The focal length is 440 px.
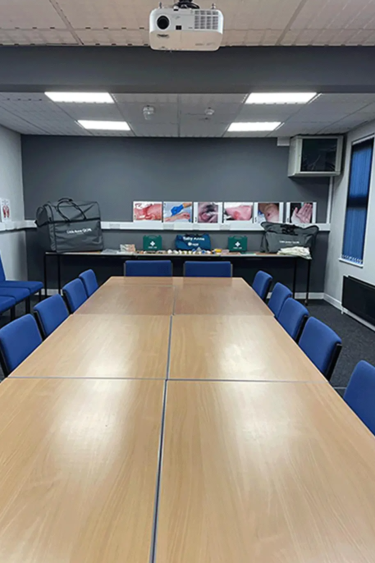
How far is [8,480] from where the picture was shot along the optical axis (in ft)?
3.91

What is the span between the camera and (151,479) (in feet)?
3.97

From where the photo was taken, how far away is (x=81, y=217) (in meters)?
6.96

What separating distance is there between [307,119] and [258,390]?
188 inches

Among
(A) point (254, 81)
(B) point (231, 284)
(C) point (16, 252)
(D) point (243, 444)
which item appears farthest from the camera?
(C) point (16, 252)

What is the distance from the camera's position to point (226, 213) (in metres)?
7.39

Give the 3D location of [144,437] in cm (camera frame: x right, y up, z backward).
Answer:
(-14, -51, -143)

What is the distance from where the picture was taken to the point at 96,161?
285 inches

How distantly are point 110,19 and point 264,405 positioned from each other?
2.62 metres

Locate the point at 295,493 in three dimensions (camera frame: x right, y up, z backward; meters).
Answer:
(0.29, -0.57, -1.17)

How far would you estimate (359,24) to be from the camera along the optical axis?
3.00 meters

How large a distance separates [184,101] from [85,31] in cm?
186

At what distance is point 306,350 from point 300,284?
5.07 m

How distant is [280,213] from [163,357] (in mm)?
5612

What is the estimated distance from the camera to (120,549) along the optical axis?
37.4 inches

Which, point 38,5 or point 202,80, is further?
point 202,80

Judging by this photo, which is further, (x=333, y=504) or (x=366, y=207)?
(x=366, y=207)

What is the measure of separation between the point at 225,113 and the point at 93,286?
8.55ft

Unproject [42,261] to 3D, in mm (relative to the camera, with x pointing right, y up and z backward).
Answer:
(-2436, 338, -7365)

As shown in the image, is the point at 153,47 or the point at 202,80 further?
the point at 202,80

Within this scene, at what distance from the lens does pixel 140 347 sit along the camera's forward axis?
7.85 ft

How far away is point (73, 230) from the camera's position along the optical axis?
6.87m

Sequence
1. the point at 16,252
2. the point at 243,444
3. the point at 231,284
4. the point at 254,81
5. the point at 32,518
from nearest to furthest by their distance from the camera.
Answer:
the point at 32,518, the point at 243,444, the point at 254,81, the point at 231,284, the point at 16,252
